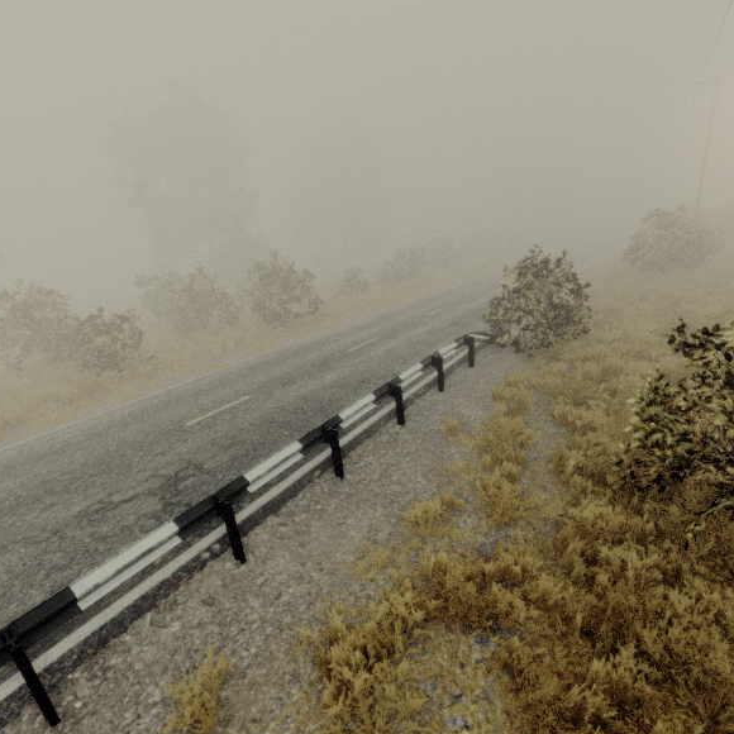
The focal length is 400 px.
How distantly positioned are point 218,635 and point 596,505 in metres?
4.55

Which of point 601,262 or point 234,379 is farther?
point 601,262

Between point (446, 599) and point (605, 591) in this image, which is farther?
point (446, 599)

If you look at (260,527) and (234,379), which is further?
(234,379)

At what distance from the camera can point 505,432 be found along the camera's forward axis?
6344 millimetres

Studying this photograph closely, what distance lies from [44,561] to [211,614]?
2.53 metres

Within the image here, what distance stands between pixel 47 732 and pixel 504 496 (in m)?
4.86

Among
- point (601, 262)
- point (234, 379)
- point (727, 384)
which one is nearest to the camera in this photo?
point (727, 384)

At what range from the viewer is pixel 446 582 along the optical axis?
388 centimetres

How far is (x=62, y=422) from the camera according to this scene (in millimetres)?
10881

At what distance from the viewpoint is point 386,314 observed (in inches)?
777

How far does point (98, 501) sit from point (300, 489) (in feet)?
10.2

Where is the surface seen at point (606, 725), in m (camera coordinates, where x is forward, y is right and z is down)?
(2.93, 1.79, 2.68)

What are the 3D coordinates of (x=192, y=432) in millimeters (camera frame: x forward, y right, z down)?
(8371, -3596, 1355)

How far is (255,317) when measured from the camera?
24.3 meters

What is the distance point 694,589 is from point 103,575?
5.63 meters

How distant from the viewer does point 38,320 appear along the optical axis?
54.7 ft

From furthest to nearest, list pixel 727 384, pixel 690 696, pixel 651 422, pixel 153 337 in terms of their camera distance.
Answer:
pixel 153 337, pixel 651 422, pixel 727 384, pixel 690 696

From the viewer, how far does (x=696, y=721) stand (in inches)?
111

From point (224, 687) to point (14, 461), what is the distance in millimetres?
7546

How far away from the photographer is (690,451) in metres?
3.67
